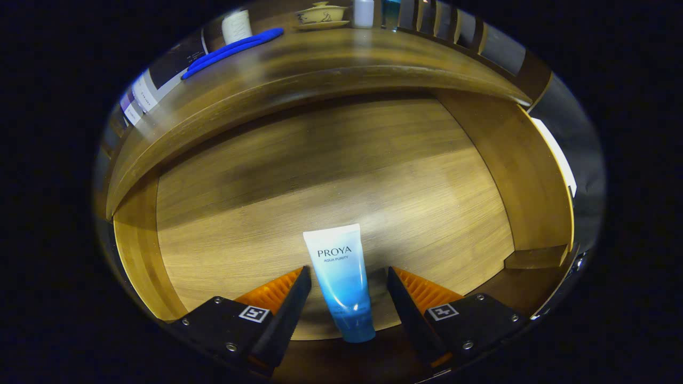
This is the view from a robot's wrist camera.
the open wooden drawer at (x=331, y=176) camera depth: 169 mm
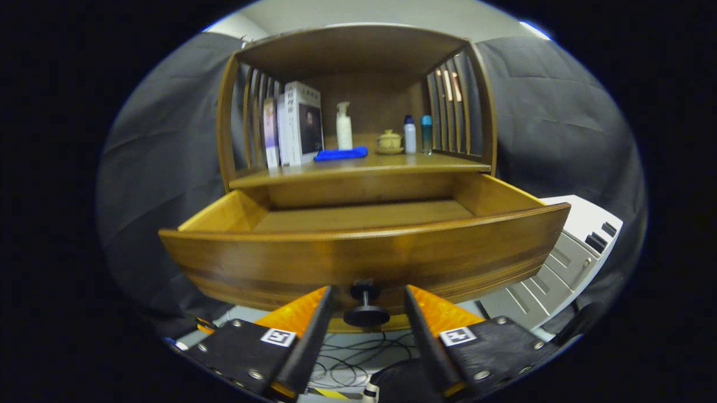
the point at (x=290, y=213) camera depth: 450 mm
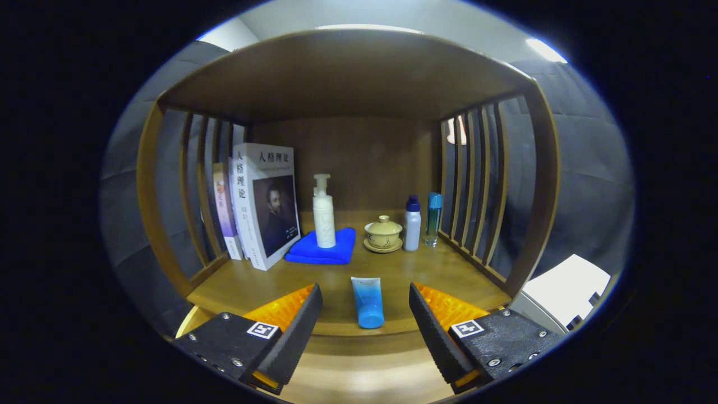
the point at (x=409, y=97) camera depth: 282 mm
